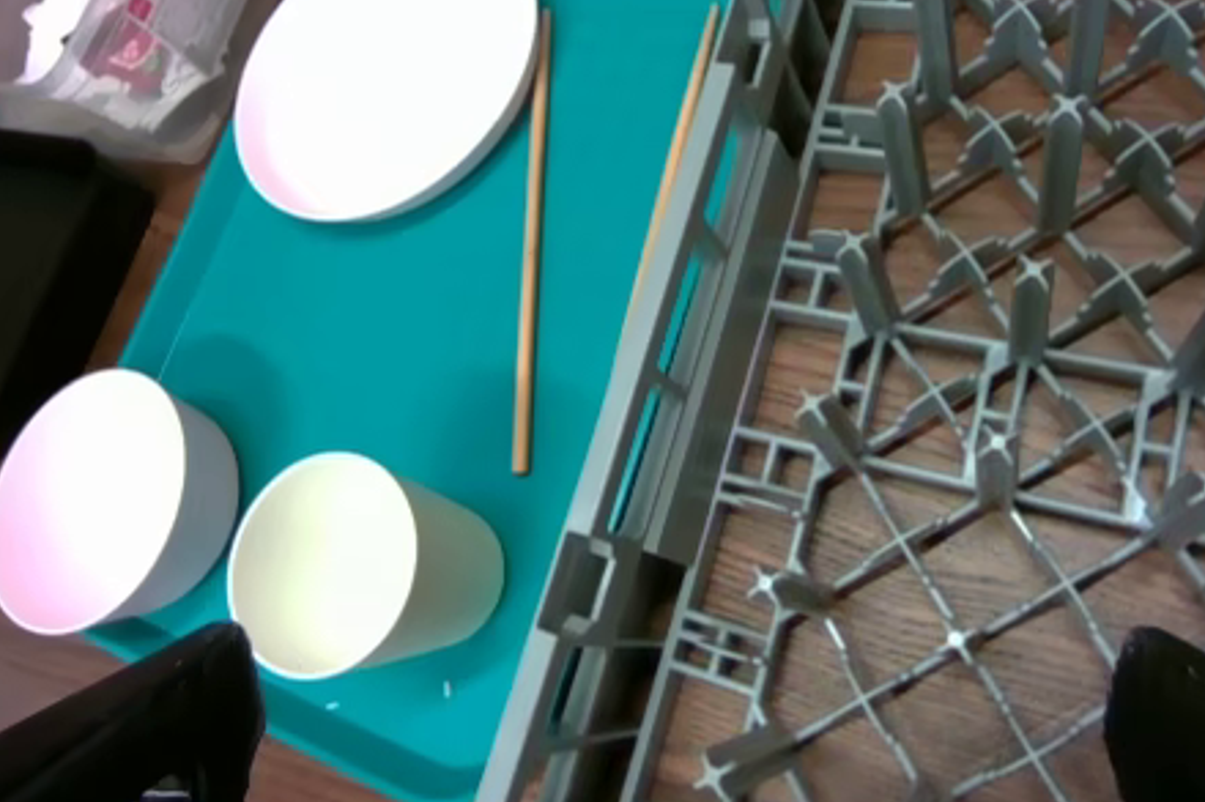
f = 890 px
### The plate or the cup: which one is farther away from the camera?
plate

### Planning a pinch grasp on the cup: how wide is it? [inches] Just the number.
3.8

### What depth does the camera see the bowl at? [inches] Just the number.
17.1

### how far away is the chopsticks from the camera in this shot
[inches] Just the number.
16.3

